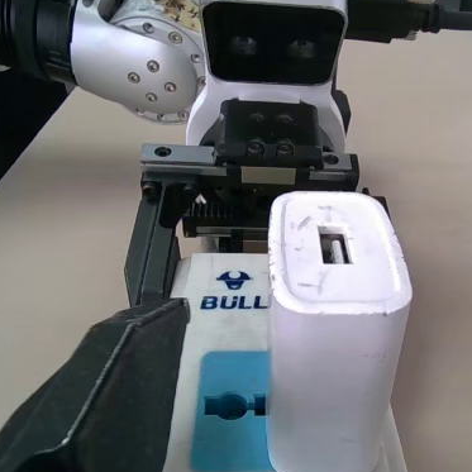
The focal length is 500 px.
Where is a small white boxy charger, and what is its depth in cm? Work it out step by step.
Location: (338, 270)
Edge pixels: (271, 336), (403, 337)
Size in pixels = sqrt((403 - 271)^2 + (337 - 336)^2) = 132 px
Physical size: about 2.4 cm
Distance = focal length * physical size / size in pixels = 500 * 2.4 / 132 = 9.1 cm
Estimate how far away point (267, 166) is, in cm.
17.4
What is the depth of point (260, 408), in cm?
12.0
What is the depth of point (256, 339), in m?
0.14
